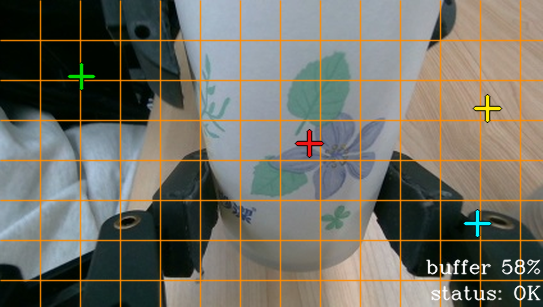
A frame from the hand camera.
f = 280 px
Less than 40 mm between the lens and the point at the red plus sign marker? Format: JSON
{"value": false}
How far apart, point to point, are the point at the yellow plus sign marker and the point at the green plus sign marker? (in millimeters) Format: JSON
{"value_mm": 401}
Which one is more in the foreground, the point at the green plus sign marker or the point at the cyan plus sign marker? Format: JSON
{"value": "point at the cyan plus sign marker"}
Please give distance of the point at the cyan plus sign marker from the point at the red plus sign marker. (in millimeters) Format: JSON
{"value_mm": 43}
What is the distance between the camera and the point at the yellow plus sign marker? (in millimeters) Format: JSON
{"value_mm": 236}
